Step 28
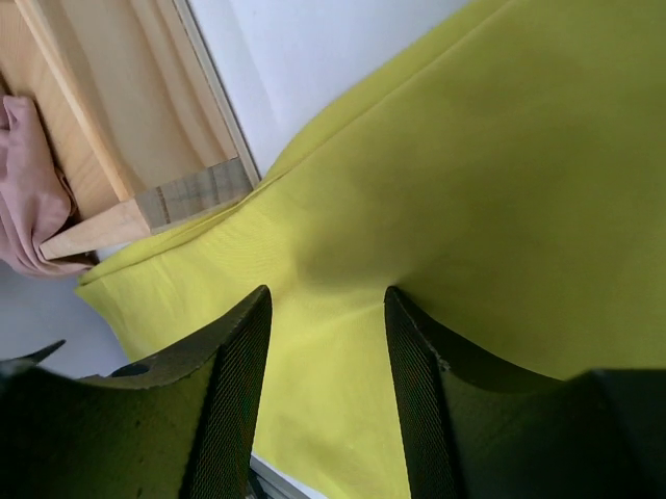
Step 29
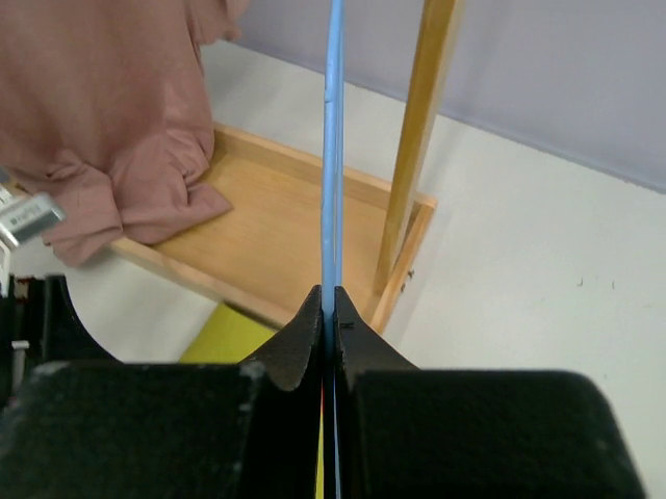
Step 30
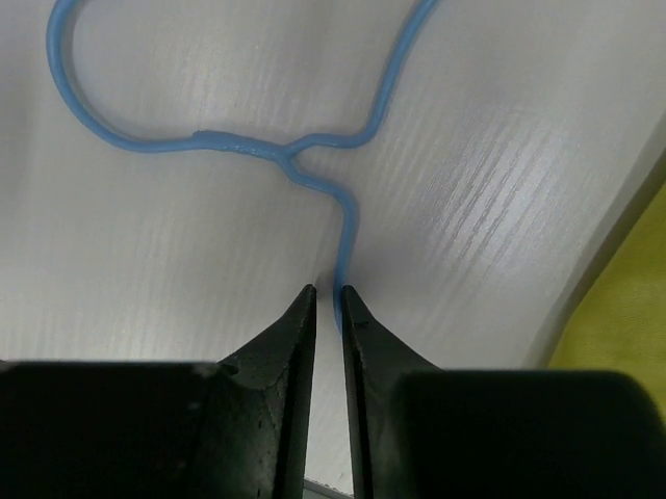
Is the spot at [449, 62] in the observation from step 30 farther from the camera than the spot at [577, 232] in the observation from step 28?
yes

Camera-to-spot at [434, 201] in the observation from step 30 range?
136 millimeters

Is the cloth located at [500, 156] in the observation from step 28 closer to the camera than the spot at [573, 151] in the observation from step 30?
yes

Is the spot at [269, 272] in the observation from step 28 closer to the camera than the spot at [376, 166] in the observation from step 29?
yes

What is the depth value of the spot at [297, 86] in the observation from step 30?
129 millimeters

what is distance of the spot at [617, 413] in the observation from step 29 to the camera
460 millimeters

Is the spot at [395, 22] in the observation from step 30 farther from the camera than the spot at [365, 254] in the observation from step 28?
no

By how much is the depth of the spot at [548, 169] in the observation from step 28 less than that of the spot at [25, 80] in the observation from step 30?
50 millimeters

